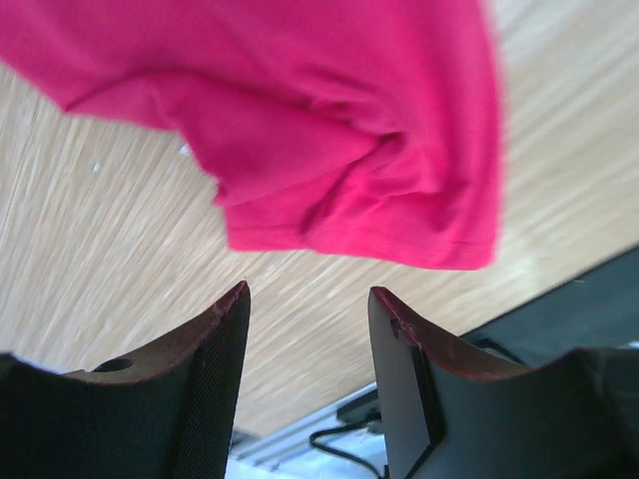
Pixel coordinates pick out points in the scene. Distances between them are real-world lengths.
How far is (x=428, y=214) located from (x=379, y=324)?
119mm

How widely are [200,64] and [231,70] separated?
0.015 metres

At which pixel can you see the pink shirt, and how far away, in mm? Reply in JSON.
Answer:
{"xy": [349, 131], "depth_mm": 190}

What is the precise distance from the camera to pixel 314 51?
0.177 meters

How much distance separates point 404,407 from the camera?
0.091 metres

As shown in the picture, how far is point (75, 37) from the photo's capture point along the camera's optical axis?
0.180 meters

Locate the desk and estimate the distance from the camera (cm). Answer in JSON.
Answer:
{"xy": [120, 249], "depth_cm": 27.8}

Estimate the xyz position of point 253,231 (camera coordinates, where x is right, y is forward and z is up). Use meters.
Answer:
(-0.042, 0.248, 0.007)

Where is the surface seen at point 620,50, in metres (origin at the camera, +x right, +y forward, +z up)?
(0.136, 0.176, 0.087)

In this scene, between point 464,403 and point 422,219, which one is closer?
point 464,403

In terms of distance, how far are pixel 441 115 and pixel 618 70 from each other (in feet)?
0.272

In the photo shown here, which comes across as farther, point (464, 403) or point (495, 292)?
point (495, 292)

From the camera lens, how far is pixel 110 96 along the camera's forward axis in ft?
0.636

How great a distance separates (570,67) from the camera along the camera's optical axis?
18.1cm

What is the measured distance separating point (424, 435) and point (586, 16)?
188mm

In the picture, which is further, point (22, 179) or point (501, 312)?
point (501, 312)

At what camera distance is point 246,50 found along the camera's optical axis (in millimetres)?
178

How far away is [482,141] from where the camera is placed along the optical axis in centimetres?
19.9

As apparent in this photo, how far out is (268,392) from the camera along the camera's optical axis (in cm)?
41.9
